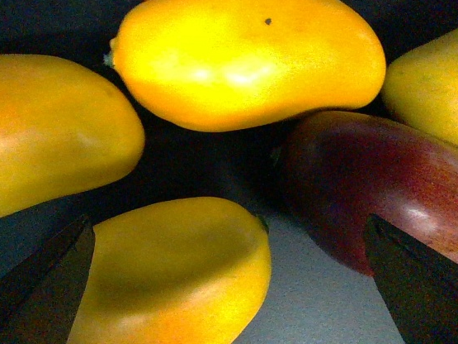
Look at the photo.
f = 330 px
The gripper is lined up with the all-yellow mango at pixel column 177, row 269 once it moves 1.3 cm left and 1.8 cm down.
The all-yellow mango at pixel column 177, row 269 is at a depth of 10.7 cm.
